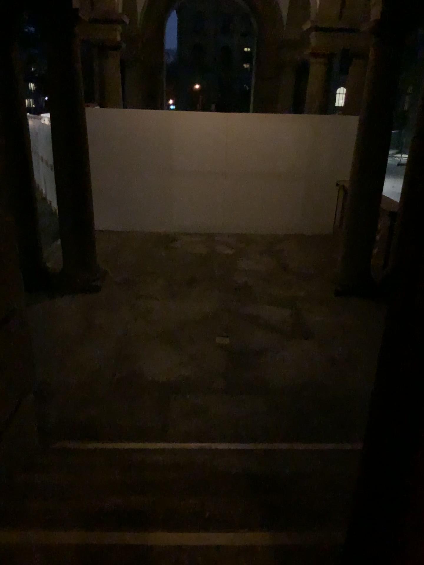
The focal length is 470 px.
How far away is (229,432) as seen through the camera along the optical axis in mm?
3412

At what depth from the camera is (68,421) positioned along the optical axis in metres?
3.46

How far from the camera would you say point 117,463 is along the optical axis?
270 centimetres

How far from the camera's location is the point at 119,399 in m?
3.81

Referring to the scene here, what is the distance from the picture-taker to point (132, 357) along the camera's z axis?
444 cm

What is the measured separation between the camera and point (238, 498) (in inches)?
85.4

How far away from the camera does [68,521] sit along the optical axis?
6.25 feet

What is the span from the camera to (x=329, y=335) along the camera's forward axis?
4.95m

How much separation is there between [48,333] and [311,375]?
268cm

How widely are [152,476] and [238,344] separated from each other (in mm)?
2368

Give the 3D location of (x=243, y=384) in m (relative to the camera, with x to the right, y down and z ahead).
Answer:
(0.28, 0.94, 4.09)

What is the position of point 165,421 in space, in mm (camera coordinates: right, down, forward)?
(-345, 1102, 3543)

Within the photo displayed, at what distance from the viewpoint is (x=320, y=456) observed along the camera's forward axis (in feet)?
9.64

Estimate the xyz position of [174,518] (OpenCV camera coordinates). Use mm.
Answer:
(-150, 995, 1918)
